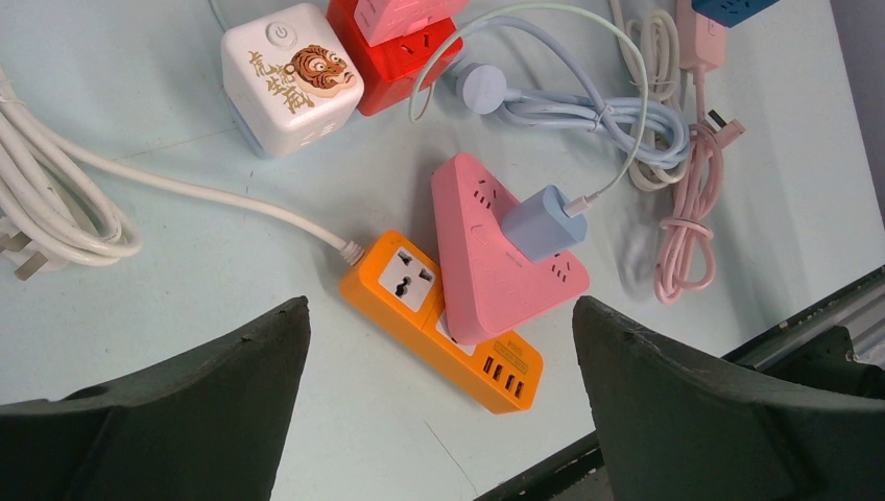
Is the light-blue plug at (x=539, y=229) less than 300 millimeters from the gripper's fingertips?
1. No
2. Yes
2.
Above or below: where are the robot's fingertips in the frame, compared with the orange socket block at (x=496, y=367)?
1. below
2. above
2.
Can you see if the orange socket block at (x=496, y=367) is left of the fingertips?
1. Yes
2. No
2.
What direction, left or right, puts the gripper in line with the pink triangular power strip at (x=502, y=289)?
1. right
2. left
1.
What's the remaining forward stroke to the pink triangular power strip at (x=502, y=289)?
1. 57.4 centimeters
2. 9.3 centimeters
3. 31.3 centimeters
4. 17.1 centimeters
2.
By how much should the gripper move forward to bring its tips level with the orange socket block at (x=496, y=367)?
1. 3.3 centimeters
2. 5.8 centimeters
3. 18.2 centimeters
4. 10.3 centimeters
2.
